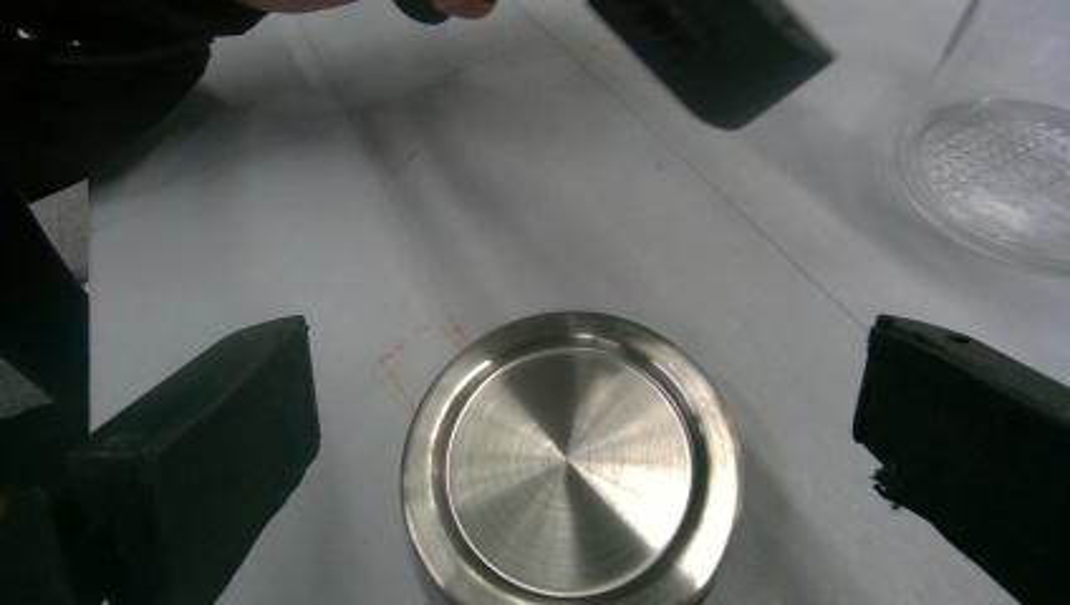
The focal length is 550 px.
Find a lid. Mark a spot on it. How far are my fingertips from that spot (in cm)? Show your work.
Where the fingertips would meet: pixel (577, 334), depth ≈ 11.2 cm
Lid: pixel (569, 472), depth ≈ 11.4 cm
Ahead = object depth − fingertip depth = 11.4 − 11.2 = 0.2 cm
Right of the fingertips ≈ -0.2 cm
Down from the fingertips ≈ 2.9 cm
Straight-line distance = √(ahead² + right² + down²) = √(0.2² + (-0.2)² + 2.9²) = 2.9 cm
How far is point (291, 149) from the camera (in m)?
0.214
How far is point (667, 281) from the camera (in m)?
0.158
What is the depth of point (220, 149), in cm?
22.0
